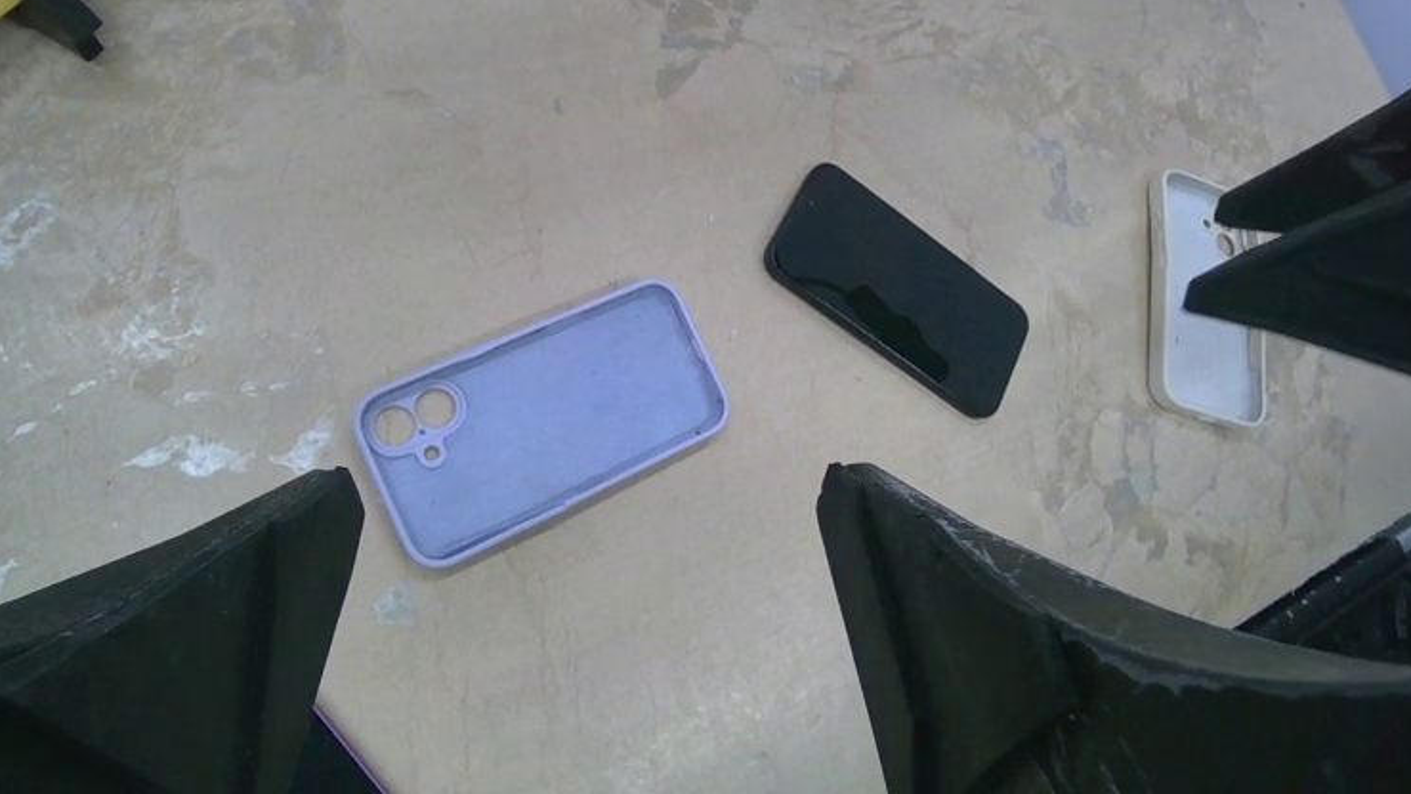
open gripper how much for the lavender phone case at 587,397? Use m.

0.076 metres.

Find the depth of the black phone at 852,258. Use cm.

41.0 centimetres.

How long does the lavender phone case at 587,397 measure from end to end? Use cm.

15.2 centimetres.

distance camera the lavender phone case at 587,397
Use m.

0.357 metres.

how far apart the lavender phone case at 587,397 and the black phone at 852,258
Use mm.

154 millimetres.

